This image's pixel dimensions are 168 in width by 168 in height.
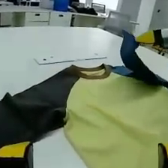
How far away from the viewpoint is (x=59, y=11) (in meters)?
2.477

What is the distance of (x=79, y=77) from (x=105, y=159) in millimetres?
257

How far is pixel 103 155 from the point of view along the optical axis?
0.224 metres

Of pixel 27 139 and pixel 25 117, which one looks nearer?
pixel 27 139

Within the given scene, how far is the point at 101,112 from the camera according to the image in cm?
31.2

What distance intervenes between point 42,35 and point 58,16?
1776mm

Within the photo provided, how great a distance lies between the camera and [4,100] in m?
0.293

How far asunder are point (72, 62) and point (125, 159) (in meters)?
0.382

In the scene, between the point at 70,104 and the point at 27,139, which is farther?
the point at 70,104

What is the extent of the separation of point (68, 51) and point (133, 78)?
28.8cm

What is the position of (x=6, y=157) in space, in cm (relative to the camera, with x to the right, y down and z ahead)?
(-5.0, 4.7, 8.5)

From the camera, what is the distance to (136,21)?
158.57 inches

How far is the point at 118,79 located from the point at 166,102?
154mm

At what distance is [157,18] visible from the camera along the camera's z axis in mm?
4630

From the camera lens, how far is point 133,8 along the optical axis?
4019mm

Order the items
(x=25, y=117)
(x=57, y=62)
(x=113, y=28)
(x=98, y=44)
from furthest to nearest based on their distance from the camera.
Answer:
(x=113, y=28)
(x=98, y=44)
(x=57, y=62)
(x=25, y=117)

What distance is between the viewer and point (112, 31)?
2.871 metres

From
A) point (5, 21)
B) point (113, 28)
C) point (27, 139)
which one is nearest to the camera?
point (27, 139)

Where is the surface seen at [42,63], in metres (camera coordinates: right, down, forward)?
(-0.131, -0.064, 0.483)

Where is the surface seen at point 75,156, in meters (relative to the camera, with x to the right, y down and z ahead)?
(-0.014, 0.108, 0.219)

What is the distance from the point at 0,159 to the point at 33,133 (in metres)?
0.163

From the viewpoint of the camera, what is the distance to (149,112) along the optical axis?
1.094ft

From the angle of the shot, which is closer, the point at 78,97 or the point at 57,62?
the point at 78,97
